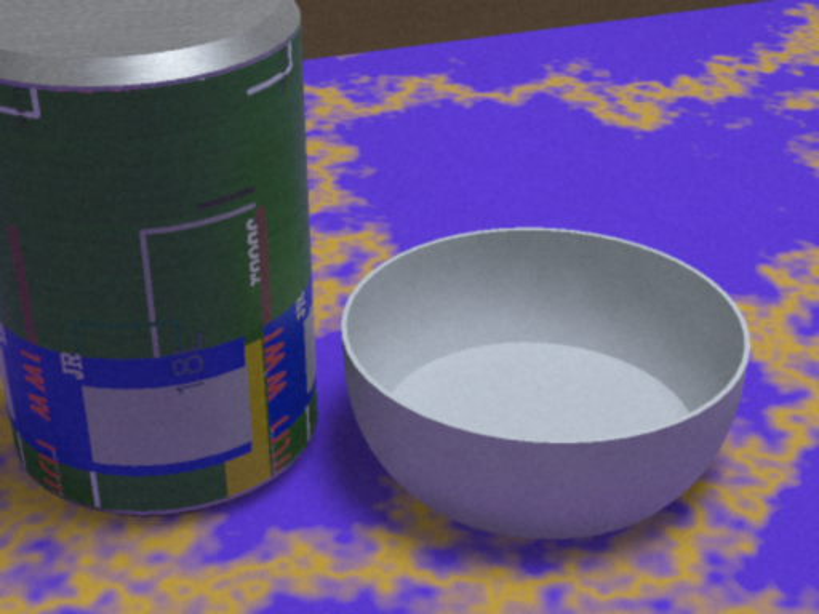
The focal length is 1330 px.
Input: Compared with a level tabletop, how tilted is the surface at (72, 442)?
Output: about 90 degrees
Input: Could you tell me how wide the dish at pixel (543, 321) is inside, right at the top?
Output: about 0.093 meters
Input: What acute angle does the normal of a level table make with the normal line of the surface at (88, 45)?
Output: about 0 degrees
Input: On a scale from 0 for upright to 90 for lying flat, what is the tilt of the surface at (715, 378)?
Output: about 16 degrees
